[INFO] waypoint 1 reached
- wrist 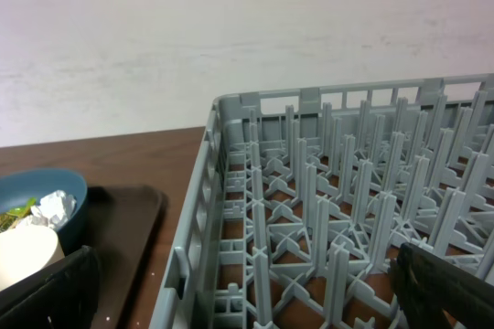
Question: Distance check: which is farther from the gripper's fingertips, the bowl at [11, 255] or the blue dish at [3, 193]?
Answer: The blue dish.

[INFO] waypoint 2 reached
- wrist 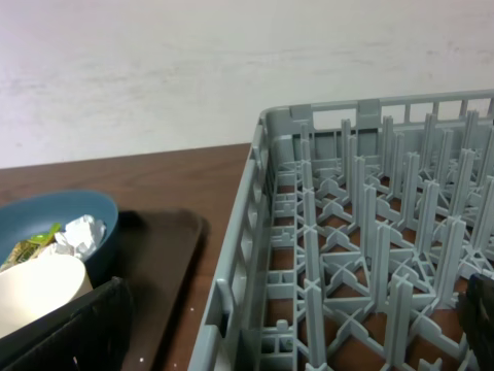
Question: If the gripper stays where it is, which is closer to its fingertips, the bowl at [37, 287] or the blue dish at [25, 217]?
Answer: The bowl.

